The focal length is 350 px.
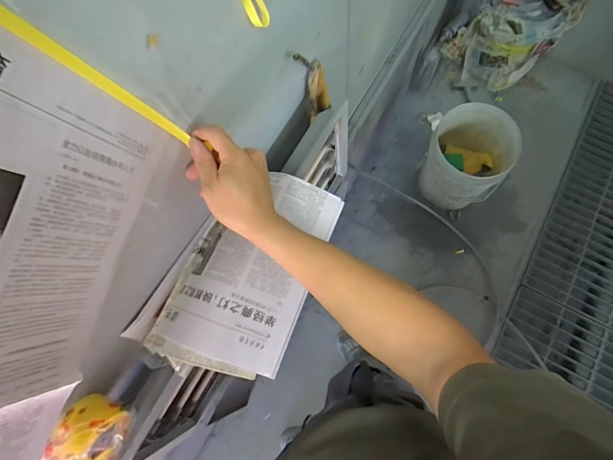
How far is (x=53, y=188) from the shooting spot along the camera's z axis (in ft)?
0.977

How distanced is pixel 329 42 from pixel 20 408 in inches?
25.46

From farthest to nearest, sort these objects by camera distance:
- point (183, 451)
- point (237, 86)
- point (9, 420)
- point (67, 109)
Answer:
1. point (183, 451)
2. point (237, 86)
3. point (9, 420)
4. point (67, 109)

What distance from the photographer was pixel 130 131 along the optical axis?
1.130 feet

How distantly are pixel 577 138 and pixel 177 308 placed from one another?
66.72 inches

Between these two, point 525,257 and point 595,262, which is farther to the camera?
point 595,262

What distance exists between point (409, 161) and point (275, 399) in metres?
1.123

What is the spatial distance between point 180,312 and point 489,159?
1260mm

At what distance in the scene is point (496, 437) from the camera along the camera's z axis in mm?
226

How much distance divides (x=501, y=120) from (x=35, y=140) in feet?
4.173

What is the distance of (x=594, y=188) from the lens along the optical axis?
1.525 m

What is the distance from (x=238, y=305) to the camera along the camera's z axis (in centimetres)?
48.8

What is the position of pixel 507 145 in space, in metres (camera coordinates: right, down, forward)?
(0.692, -0.290, 1.157)

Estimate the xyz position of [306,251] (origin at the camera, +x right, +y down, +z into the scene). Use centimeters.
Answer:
(0.1, 2.4, 39.4)

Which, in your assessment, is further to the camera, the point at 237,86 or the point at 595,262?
the point at 595,262

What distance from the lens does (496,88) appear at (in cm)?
146.9

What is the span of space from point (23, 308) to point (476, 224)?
4.767 ft

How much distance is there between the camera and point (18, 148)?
264 millimetres

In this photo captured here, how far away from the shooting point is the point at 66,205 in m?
0.314

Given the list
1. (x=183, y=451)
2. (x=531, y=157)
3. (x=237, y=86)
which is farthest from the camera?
(x=531, y=157)

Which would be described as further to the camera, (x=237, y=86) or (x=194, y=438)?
(x=194, y=438)

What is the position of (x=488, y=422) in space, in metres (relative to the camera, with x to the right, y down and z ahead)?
(0.129, 0.136, 0.239)

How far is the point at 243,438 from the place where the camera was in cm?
133.4
